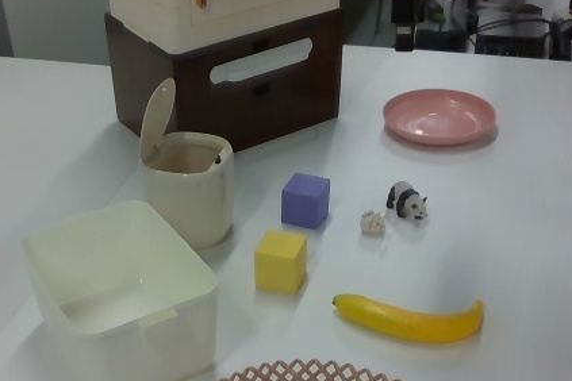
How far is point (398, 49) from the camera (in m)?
1.013
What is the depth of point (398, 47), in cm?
101.1
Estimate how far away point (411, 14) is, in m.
0.962
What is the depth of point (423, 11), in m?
1.072
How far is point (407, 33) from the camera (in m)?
0.995
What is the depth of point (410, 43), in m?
1.009
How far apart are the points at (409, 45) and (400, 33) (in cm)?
1.8
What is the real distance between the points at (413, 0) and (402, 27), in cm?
4.4
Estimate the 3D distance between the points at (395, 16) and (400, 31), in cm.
3.1
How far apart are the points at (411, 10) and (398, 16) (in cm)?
1.8
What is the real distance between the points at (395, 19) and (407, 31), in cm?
3.1
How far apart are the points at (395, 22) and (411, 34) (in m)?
0.038
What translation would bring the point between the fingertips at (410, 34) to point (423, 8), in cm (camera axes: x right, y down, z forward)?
2.2, -3.8, 1.7
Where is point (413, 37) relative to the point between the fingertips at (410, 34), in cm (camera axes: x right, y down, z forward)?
-1.0, 1.7, -5.0
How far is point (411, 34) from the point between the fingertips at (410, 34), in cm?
5.5
